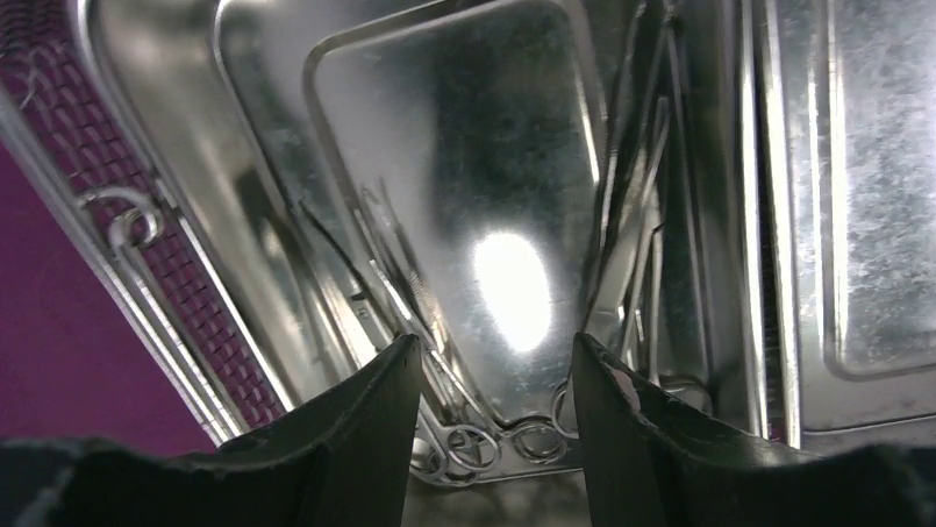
Depth of the purple cloth at (84, 383) from the viewer, in millimeters? Number only.
243
does the gripper need to shift right to line up with the purple cloth at (84, 383)
No
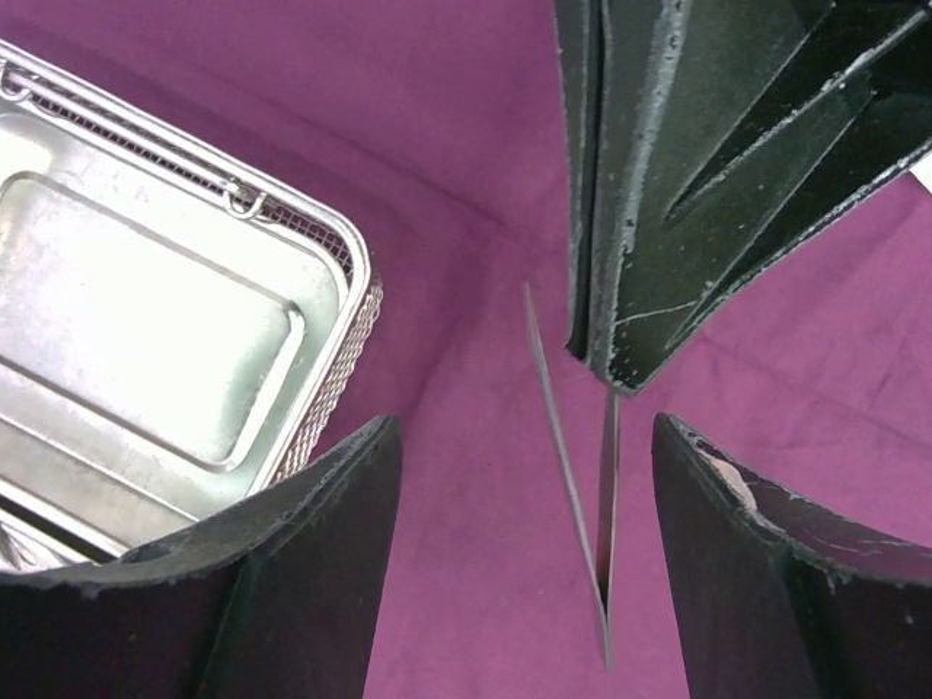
Depth of the purple cloth at (906, 377) from the viewer, in millimeters? Number only.
301
does the gripper need to shift right to line up with the purple cloth at (906, 377)
Yes
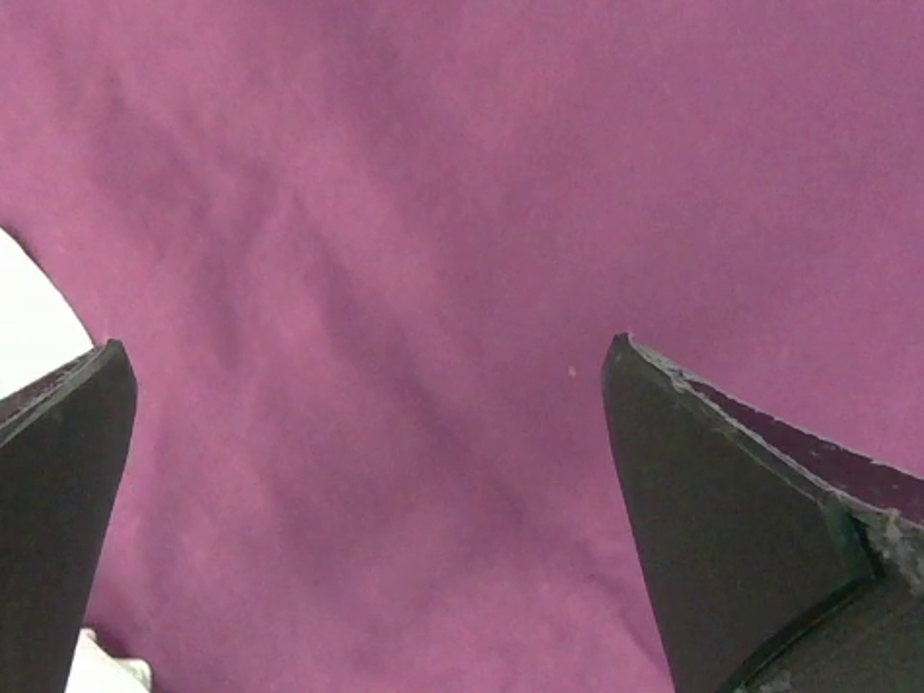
Depth of the purple cloth at (423, 88) from the viewer, in millimeters? Number only.
230
does the gripper need to shift right to line up with the purple cloth at (423, 88)
Yes
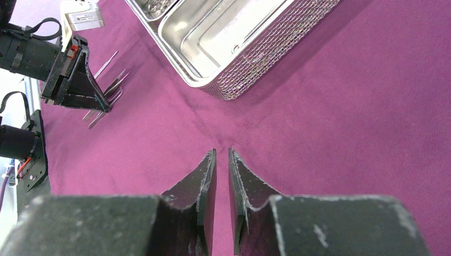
Depth of the purple cloth at (337, 129) from the viewer, in millimeters? Number only.
225
does the gripper need to shift right to line up with the purple cloth at (337, 129)
Yes
